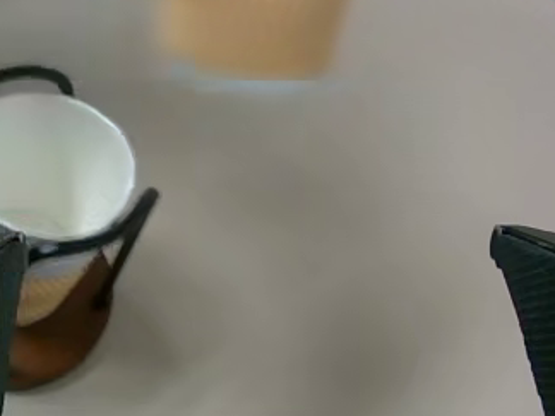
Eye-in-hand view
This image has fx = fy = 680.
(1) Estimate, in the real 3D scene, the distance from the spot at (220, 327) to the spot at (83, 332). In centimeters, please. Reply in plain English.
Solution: Straight-line distance, the spot at (220, 327) to the spot at (83, 332): 7.9 centimeters.
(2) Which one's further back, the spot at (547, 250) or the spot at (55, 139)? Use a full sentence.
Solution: Depth comparison of the spot at (547, 250) and the spot at (55, 139): the farther is the spot at (55, 139).
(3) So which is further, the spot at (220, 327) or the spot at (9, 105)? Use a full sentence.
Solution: Between the spot at (220, 327) and the spot at (9, 105), the one lying at greater depth is the spot at (220, 327).
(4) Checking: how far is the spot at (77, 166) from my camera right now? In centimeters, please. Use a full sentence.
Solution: The depth of the spot at (77, 166) is 26.5 centimeters.
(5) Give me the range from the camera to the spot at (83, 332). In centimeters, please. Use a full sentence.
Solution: From the viewpoint of this photo, the spot at (83, 332) is 33.8 centimeters away.
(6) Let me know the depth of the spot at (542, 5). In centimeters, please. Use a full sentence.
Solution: The spot at (542, 5) sits 77.1 centimeters from the camera.
